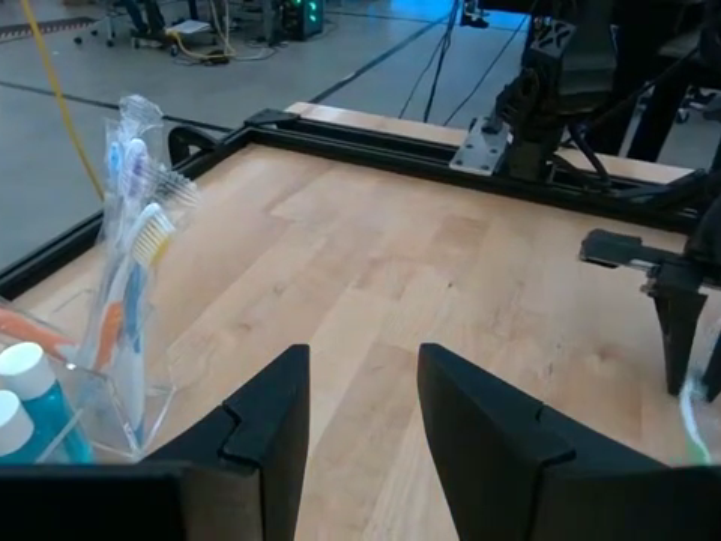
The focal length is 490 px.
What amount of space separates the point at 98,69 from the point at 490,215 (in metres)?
4.13

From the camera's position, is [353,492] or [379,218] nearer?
[353,492]

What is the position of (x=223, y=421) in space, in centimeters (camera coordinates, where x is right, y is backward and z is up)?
(-2.0, -6.8, -2.2)

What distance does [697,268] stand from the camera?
0.34 m

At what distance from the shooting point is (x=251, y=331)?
15.13 inches

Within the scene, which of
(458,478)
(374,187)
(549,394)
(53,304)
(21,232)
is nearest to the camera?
(458,478)

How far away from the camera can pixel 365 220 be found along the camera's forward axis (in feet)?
1.73

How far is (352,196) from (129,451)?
36.8 centimetres

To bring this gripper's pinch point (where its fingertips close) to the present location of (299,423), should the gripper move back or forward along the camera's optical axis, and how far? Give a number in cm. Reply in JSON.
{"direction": "back", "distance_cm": 2.4}

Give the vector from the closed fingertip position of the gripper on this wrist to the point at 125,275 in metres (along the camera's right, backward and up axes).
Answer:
(-0.114, -0.117, 0.018)

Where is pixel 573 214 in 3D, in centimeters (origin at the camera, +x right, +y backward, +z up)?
(23.2, -55.8, 6.2)

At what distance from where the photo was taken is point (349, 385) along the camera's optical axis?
0.35 meters

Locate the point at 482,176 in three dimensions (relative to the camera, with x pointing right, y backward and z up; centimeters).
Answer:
(14.1, -58.3, 10.9)

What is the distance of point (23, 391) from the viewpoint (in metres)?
0.22

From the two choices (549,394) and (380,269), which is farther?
(380,269)

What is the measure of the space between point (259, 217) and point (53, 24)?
560.4 centimetres

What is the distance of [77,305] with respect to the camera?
396 mm

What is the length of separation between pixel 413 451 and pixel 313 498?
0.07 metres

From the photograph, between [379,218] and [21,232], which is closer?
[379,218]

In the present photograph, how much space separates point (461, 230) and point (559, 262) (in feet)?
0.32

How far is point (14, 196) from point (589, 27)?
2454 millimetres

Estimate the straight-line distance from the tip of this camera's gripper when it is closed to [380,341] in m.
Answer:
0.28

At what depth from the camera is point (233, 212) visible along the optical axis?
1.730 feet

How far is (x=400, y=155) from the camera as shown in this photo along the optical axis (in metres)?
0.62

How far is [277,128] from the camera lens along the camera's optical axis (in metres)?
0.68

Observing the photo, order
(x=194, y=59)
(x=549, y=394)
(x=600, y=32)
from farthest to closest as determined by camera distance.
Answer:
(x=194, y=59) > (x=600, y=32) > (x=549, y=394)

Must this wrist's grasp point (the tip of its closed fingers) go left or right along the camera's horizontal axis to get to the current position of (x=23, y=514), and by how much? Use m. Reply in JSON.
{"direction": "left", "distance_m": 0.025}
